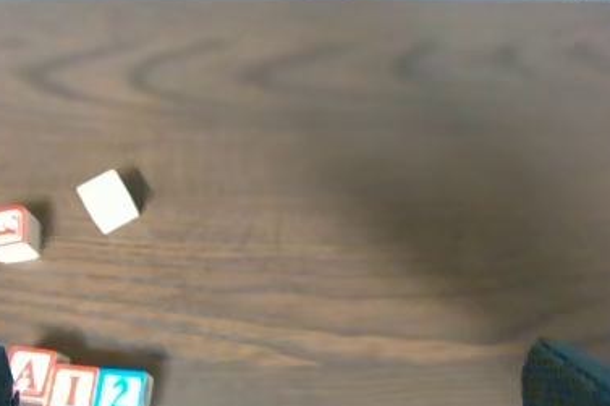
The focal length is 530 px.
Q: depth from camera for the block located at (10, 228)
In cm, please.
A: 37.3 centimetres
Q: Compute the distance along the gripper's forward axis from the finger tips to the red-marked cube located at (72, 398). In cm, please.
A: 16.8 centimetres
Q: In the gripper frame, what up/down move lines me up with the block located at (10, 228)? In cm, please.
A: Down: 11.0 centimetres
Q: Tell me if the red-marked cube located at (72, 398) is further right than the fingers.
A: No
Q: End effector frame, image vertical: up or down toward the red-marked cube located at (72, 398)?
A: Down
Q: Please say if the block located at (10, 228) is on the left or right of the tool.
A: Left
